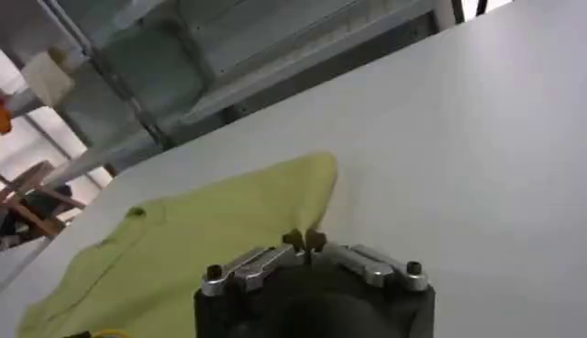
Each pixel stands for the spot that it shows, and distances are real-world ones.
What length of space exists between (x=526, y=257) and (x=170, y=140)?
1.098 metres

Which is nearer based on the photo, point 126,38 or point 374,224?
point 374,224

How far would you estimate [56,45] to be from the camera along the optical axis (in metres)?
1.069

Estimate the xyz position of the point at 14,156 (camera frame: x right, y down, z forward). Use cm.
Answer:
(-189.8, -12.3, 201.7)

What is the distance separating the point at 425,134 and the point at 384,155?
3.4 cm

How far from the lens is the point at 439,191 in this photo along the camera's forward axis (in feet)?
0.603

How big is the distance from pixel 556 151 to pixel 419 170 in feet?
0.239

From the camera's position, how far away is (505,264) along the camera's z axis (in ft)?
0.446

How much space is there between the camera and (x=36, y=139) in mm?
1960

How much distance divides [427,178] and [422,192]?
1.2 centimetres

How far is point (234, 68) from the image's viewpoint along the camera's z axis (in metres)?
1.183

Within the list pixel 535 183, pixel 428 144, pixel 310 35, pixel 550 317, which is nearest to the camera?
pixel 550 317

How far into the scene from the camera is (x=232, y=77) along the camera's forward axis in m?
1.075

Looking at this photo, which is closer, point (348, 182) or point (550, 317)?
point (550, 317)

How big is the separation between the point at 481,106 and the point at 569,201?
0.103 meters

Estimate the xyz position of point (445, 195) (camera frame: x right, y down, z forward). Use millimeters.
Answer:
(88, 12, 180)

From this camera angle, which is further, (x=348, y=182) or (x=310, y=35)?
(x=310, y=35)

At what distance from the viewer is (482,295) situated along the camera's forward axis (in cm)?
13.1

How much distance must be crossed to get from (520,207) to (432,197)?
44 mm

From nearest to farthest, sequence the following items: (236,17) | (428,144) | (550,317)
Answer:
1. (550,317)
2. (428,144)
3. (236,17)

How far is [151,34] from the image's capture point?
1.100 metres

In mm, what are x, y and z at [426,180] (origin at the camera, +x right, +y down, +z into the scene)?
(83, 4, 195)

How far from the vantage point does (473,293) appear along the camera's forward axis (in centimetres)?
13.3
